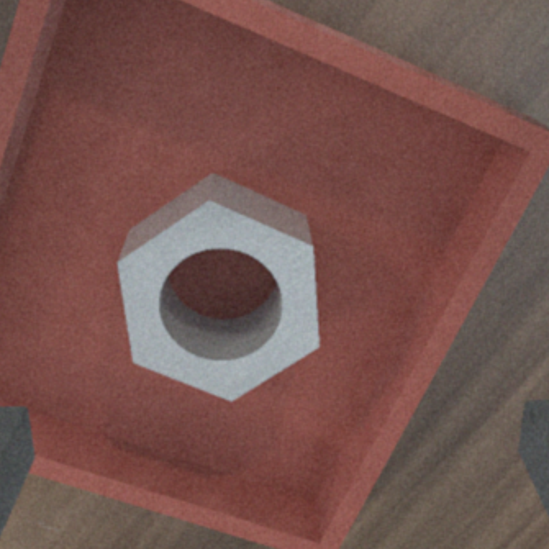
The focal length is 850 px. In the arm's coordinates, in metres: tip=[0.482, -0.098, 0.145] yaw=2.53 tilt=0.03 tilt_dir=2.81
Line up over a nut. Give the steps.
Nut: at (202, 338)
Spot straight below the gripper: (266, 273)
Gap right in the picture ≈ -0.013 m
Gap up in the picture ≈ -0.011 m
Picture right, in the arm's axes = (cos(yaw), sin(yaw)) = (cos(2.53), sin(2.53)) = (-0.819, 0.574)
Picture up, in the arm's axes = (-sin(yaw), cos(yaw)) = (-0.574, -0.819)
Move = gap right × picture right + gap up × picture up = -0.013 × (-0.819, 0.574) + (-0.011) × (-0.574, -0.819) = (0.017, 0.002) m
Goal = tip + move = (0.482, -0.098) + (0.017, 0.002) = (0.499, -0.096) m
Length of the move = √(0.017² + 0.002²) = 0.017 m
Lined up to begin with (within 0.02 m)? 0.017 < 0.02, so yes
